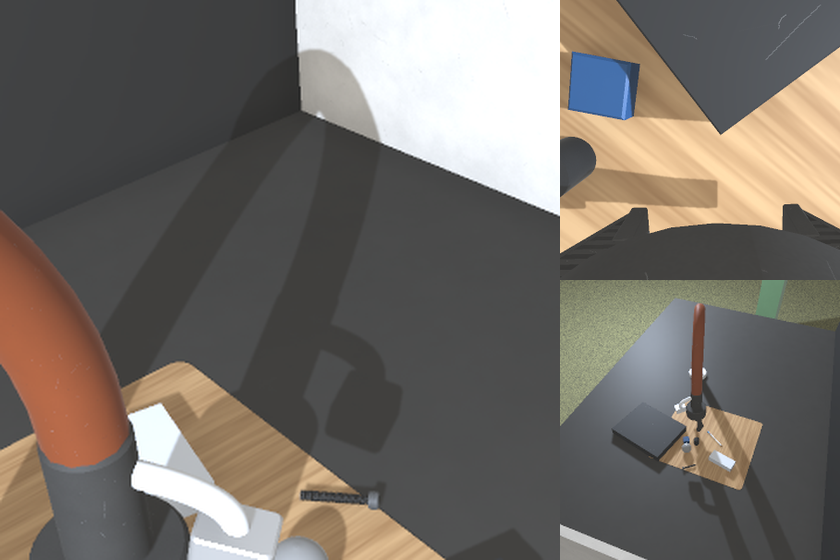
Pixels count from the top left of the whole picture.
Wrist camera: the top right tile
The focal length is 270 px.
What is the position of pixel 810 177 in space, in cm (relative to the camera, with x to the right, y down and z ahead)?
(5.8, 1.9, 13.9)

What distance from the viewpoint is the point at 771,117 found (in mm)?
134

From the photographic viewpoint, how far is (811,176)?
0.139 metres

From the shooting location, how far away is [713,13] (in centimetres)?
9.6

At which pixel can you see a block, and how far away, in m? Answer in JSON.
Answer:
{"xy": [603, 86], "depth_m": 0.121}

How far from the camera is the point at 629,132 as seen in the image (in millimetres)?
141

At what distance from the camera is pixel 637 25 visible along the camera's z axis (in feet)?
0.326

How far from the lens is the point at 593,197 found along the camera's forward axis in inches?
5.94

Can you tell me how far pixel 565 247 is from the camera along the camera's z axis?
15.9cm

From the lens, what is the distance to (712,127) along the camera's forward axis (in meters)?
0.137
